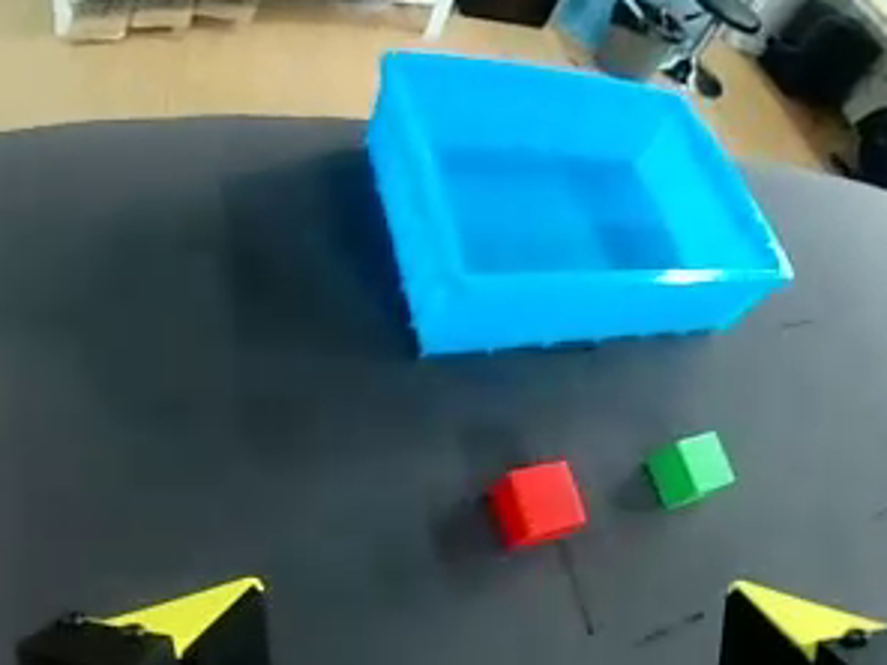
Let me know whether the red cube at x=534, y=498 exceeds 1.7cm in width. Answer in JSON. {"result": true}
Which is nearer to the camera, would you say: the blue plastic box at x=567, y=205 or the green cube at x=687, y=468? Answer in JSON. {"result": "green cube"}
